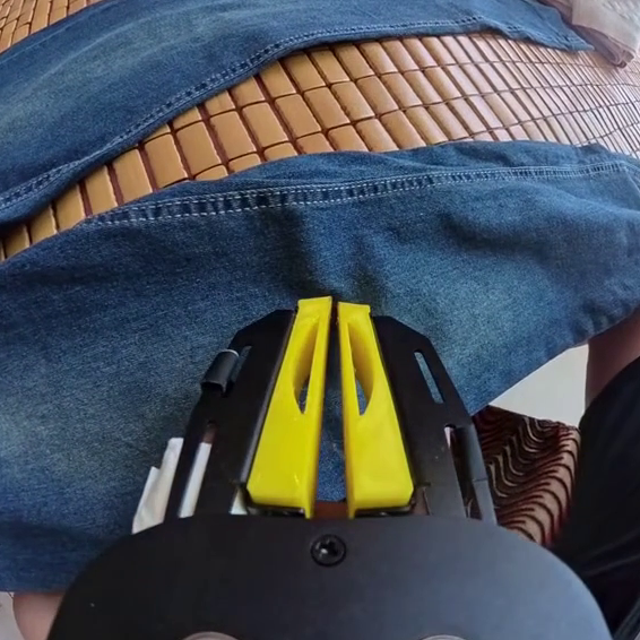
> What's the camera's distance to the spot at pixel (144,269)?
6 in.
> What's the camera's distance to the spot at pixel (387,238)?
7 in.
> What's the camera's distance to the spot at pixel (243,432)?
3 in.
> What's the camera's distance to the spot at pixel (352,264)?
7 in.
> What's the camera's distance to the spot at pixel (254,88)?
7 in.
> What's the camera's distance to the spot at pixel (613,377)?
8 in.
